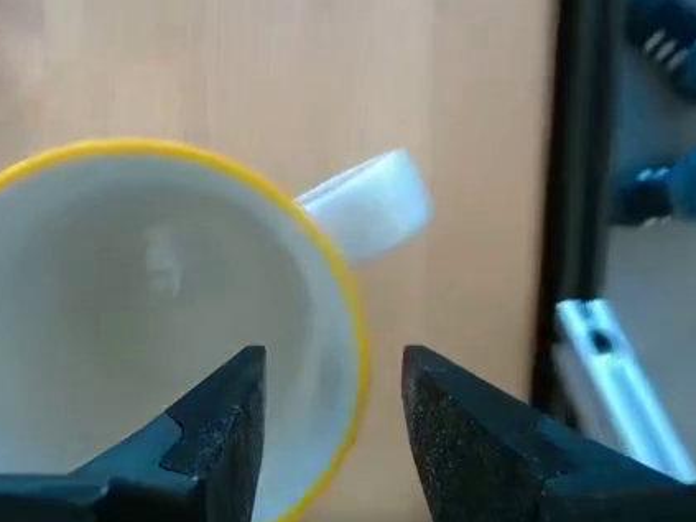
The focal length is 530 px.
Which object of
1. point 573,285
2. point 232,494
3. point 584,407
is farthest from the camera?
point 573,285

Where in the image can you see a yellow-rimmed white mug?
(127, 325)

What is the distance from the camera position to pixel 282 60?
200 millimetres

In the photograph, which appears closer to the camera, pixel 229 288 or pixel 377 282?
pixel 229 288

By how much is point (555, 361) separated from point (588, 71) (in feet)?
0.387

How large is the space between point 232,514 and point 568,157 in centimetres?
20.6

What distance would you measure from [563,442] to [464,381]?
0.073ft

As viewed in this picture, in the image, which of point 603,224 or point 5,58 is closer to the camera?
point 5,58

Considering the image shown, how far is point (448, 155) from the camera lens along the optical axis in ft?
0.722

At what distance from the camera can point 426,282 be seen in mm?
223

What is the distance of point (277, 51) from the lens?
0.654ft

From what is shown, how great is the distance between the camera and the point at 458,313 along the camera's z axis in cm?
22.8

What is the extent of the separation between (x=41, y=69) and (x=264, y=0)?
0.085m

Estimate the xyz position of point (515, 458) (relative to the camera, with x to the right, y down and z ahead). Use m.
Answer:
(0.020, 0.024, 0.066)

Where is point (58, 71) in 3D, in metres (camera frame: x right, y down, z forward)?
(-0.104, -0.068, 0.181)

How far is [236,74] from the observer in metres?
0.196

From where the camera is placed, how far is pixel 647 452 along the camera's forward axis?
0.620ft

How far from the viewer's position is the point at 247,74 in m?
0.197
